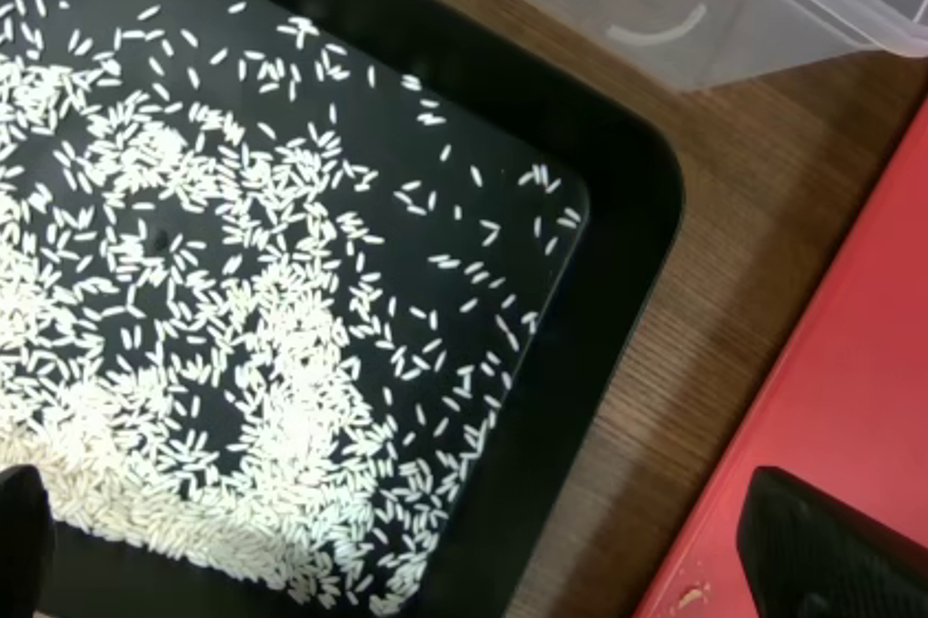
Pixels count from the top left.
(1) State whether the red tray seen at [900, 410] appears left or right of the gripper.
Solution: Confirmed: right.
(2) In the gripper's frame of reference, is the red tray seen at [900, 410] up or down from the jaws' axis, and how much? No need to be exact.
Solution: Move the gripper 10cm down.
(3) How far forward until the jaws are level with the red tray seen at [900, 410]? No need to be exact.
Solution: I'd say 14cm.
